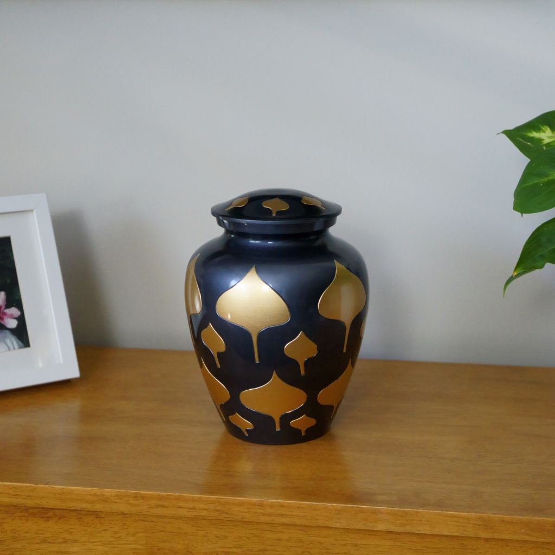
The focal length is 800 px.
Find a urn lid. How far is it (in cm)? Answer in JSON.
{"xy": [276, 212], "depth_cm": 79.0}
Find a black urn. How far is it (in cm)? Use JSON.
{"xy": [276, 315], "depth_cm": 77.1}
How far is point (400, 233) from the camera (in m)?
1.040
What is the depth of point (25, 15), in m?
1.025
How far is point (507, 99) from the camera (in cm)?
97.9
